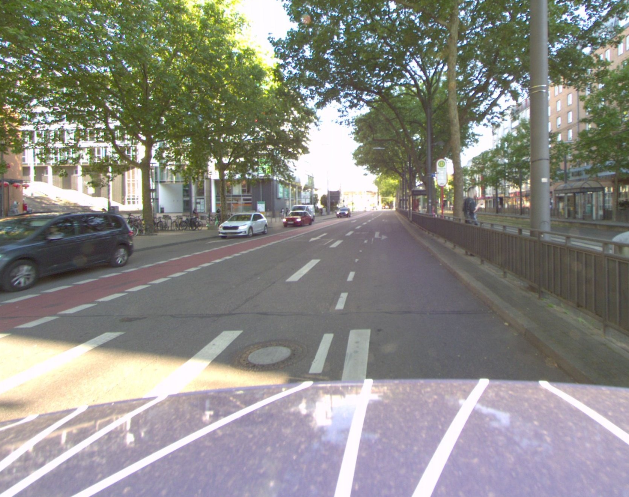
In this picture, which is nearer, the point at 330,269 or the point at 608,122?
the point at 330,269

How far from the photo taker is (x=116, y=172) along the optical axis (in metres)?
29.3

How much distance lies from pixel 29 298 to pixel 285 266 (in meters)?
5.42

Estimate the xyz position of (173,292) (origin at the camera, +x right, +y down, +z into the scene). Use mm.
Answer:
(-2842, 875, 7868)

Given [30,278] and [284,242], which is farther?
[284,242]

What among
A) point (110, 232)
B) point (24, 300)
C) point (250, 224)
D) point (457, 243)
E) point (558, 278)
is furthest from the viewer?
point (250, 224)

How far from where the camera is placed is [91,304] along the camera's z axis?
738cm

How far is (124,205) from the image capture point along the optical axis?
64518 mm

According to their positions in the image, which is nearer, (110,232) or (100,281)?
(100,281)

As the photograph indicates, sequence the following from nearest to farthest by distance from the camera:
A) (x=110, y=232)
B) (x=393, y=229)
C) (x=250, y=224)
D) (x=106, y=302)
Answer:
1. (x=106, y=302)
2. (x=110, y=232)
3. (x=250, y=224)
4. (x=393, y=229)

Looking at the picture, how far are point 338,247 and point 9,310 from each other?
951 centimetres

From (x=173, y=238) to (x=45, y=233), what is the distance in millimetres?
11790

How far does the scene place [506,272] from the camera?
5.84 metres

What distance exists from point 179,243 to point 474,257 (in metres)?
14.7

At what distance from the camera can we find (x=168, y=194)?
7249 centimetres

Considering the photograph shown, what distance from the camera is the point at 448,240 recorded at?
10.8 metres

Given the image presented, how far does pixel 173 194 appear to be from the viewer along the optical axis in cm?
7427

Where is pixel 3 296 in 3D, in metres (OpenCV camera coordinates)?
(-6.08, 0.89, 8.10)

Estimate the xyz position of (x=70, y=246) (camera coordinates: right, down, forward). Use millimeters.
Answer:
(-5760, -125, 9371)

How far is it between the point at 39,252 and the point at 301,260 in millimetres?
6167

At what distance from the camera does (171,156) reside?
3267cm

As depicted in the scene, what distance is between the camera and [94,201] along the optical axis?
207ft

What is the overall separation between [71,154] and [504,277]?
1116 inches
